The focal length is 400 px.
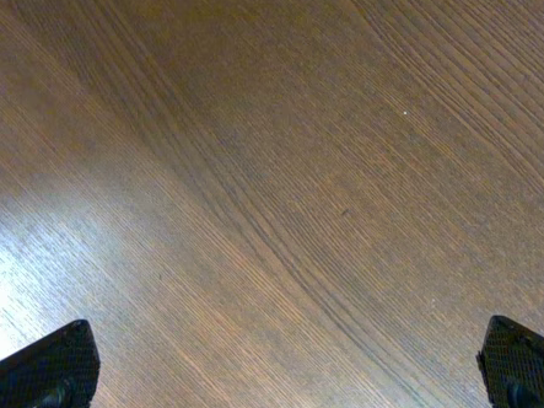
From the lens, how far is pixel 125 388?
336mm

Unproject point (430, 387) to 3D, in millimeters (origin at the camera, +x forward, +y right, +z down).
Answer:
(284, 115, 134)

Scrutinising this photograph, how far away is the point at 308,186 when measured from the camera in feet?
0.947

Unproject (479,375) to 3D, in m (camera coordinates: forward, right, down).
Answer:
(0.276, 0.148, 0.122)

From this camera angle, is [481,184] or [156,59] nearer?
[481,184]

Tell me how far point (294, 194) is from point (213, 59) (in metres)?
0.116

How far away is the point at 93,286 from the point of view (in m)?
0.333

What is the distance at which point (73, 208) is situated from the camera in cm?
32.9

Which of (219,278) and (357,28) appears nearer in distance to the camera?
(357,28)

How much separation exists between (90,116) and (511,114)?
0.309 metres

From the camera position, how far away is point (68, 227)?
0.332 meters

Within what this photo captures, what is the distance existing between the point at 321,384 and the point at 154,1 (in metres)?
0.313

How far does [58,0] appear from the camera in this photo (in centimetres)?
31.5

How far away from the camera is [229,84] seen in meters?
0.294

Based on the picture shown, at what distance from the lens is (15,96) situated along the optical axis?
13.01 inches

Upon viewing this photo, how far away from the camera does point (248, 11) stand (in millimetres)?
286

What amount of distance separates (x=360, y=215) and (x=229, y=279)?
111mm

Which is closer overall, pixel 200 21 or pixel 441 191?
pixel 441 191

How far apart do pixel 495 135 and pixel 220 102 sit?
0.194 m

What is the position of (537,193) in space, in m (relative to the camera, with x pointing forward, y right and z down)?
(0.257, 0.179, -0.007)

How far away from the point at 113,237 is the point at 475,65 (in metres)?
0.296
